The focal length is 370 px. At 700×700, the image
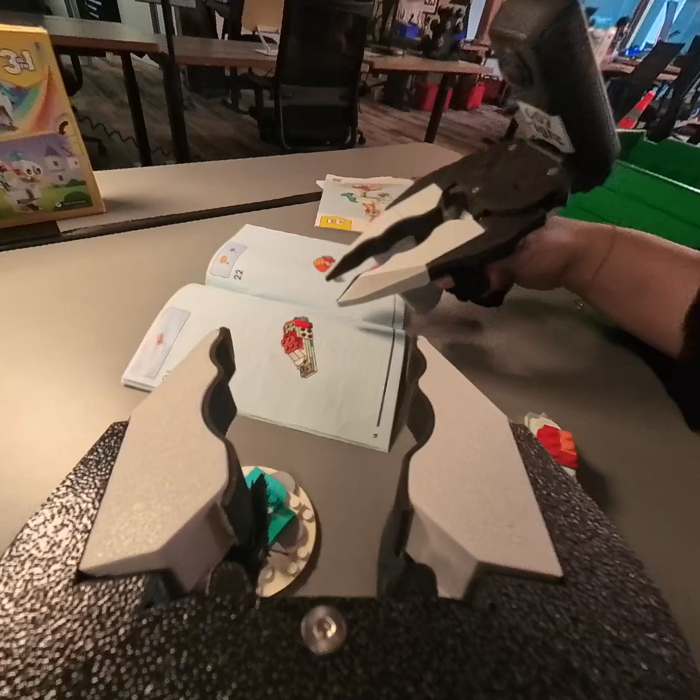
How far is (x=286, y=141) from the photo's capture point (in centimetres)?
199.6

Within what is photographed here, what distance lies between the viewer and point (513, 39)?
0.634 ft

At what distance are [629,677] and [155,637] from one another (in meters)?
0.06

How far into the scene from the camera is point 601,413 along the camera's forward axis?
0.902 ft

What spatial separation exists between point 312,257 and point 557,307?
24.2 cm

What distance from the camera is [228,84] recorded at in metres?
2.34

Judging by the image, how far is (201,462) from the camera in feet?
0.25

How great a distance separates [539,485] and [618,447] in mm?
225

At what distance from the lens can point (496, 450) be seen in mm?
85

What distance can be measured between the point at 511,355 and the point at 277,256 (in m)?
0.23

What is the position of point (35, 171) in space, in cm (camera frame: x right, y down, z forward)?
(-28.8, -16.1, 32.2)

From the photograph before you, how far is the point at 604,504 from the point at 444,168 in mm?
244

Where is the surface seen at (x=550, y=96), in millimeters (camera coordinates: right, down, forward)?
(101, -129, 208)

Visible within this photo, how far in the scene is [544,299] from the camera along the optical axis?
38.6cm

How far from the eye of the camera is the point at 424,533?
0.07m

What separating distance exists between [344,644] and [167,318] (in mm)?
270

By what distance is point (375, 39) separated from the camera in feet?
15.26

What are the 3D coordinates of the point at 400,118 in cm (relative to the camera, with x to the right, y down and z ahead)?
(56.7, -275.3, 470.4)
